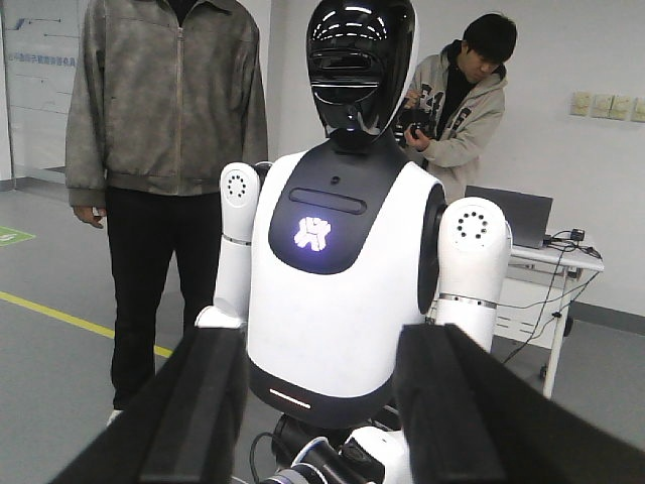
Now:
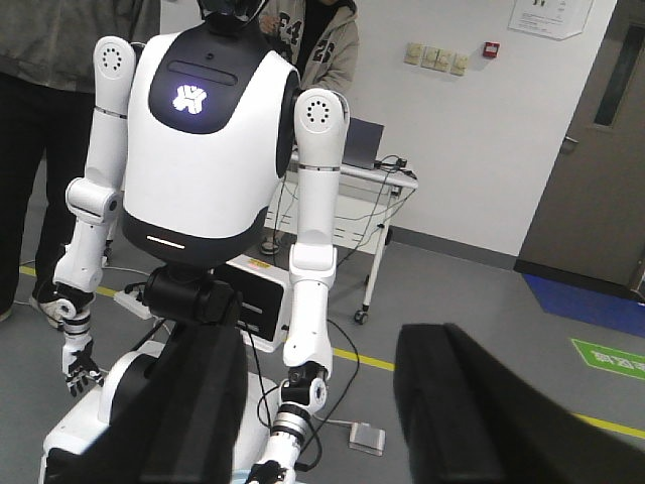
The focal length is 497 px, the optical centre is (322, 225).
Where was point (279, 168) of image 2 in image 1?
[422, 307]
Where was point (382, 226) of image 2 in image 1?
[559, 315]
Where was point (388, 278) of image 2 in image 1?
[570, 370]
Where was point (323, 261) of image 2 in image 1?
hidden
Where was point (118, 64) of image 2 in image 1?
[242, 191]
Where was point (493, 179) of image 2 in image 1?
out of view
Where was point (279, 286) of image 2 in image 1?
hidden
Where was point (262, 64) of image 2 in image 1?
[397, 181]
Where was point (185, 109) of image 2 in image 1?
[308, 245]
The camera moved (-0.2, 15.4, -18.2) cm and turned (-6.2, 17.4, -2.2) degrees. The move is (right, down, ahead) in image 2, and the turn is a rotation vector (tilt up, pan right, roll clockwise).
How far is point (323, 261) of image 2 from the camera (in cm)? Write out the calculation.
In image 1: hidden, so can't triangulate
Depth ≈ 99.2 cm
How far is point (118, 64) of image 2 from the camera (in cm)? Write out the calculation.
In image 1: (242, 191)
Lens distortion: small
Corrected for the turn = (242, 191) rotated by (6.2, -17.4, 2.2) degrees = (74, 123)
Disparity in y = 123 − 64 = 59 px
Pixels from centre = 123 − 225 = -102 px
Depth = (focal length × move down − pixels from centre × move ahead) ÷ disparity = (497 × 15.4 − (-102) × (-18.2)) ÷ 59 = (7653.8 − 1856.4) ÷ 59 = 5797.4 ÷ 59 = 98.3 cm
